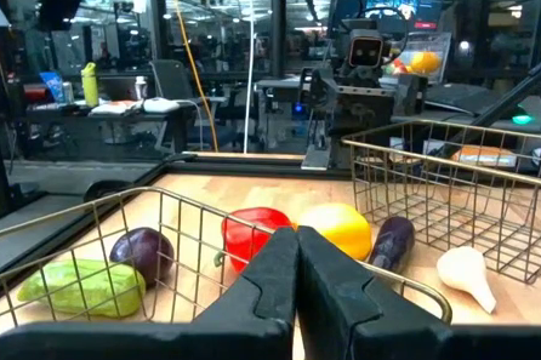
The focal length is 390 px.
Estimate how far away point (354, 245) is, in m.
0.428
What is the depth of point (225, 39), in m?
3.387
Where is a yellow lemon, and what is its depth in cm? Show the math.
Location: (335, 218)
Endpoints: (312, 207), (370, 243)
Span in pixels = √((370 − 312)² + (243 − 207)²) = 68 px
Actual span ≈ 7.9 cm
Distance = focal length × actual span ÷ span in pixels = 390 × 7.9 ÷ 68 = 45.3 cm
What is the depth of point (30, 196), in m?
2.742
